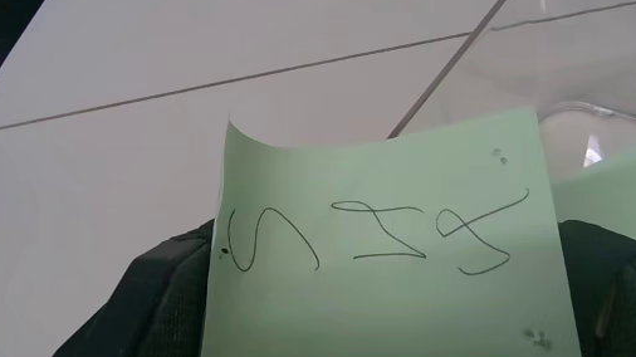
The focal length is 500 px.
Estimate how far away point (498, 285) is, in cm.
8.0
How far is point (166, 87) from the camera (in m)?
0.263
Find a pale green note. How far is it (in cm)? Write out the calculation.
Location: (396, 259)
Opposite edges: (213, 255), (558, 241)
Size in the image = √((558 − 213)² + (255 − 241)²) = 345 px
True size ≈ 5.8 cm
Distance from the camera = focal length × true size / size in the image = 500 × 5.8 / 345 = 8.4 cm
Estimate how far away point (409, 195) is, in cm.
9.5
